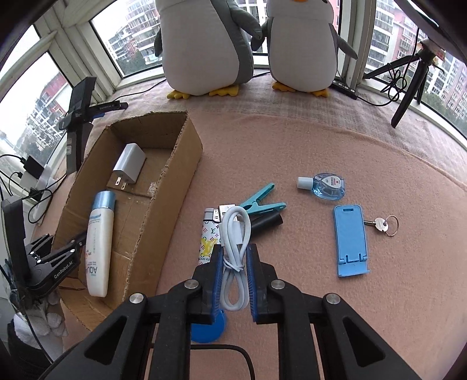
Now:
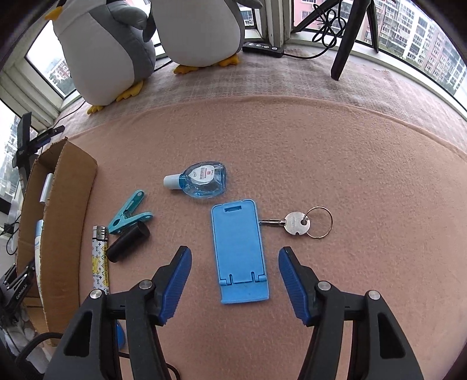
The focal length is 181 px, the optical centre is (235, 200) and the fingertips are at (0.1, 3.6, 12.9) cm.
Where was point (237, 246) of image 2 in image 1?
[351, 235]
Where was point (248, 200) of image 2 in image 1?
[356, 205]
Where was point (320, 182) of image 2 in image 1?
[390, 201]
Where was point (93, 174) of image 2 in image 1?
[198, 158]
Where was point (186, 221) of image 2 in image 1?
[314, 215]
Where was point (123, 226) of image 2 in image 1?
[254, 212]
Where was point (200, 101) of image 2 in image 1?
[308, 122]
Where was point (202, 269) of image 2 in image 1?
[325, 253]
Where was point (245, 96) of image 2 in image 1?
[340, 128]
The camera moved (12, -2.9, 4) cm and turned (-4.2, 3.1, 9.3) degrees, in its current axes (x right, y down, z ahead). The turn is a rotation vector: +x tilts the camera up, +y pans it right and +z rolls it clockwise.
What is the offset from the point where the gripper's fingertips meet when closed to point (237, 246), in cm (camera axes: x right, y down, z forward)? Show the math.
In image 1: (351, 235)
Lens distortion: too large to triangulate
Depth by eye ≈ 13.3 cm
Right of the camera = (x - centre x) × depth / focal length = (237 - 235) × 13.3 / 181 = 0.1 cm
Down from the camera = (y - centre y) × depth / focal length = (246 - 200) × 13.3 / 181 = 3.4 cm
Offset = (right, down, depth) - fingertips = (0.1, 3.4, 13.3) - (0.1, 3.6, 12.9) = (0.0, -0.2, 0.4) cm
Between the fingers? yes
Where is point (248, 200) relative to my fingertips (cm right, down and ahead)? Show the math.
In image 1: (356, 205)
Lens distortion: too large to triangulate
Depth by eye ≈ 14.5 cm
Right of the camera = (x - centre x) × depth / focal length = (248 - 235) × 14.5 / 181 = 1.0 cm
Down from the camera = (y - centre y) × depth / focal length = (200 - 200) × 14.5 / 181 = 0.0 cm
Offset = (right, down, depth) - fingertips = (1.0, 0.0, 14.5) - (0.1, 3.6, 12.9) = (0.9, -3.6, 1.6) cm
Between the fingers? no
